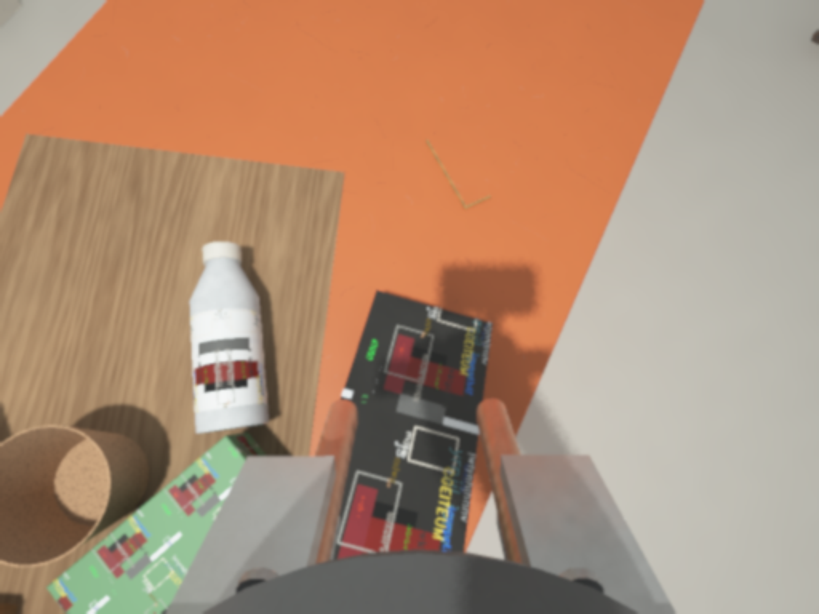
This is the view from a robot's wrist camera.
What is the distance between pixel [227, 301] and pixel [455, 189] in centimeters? 23.5
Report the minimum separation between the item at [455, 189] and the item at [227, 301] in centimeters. 20.5
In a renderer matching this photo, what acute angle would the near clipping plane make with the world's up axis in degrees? 75
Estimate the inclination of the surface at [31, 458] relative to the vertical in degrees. 6
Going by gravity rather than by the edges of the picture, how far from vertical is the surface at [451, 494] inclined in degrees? 69
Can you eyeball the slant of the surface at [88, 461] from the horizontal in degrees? 0
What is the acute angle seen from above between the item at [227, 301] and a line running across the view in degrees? 81
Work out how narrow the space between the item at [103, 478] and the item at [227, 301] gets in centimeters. 4.8
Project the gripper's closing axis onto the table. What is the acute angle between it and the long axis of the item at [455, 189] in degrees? 63
